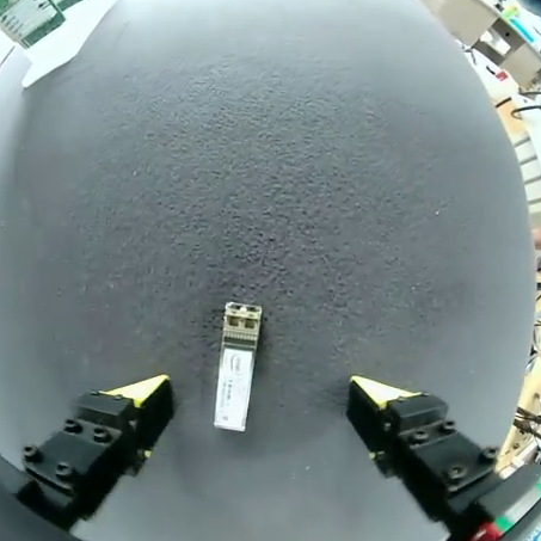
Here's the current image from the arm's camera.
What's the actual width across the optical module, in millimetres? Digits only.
13
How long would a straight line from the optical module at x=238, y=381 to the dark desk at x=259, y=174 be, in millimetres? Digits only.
87
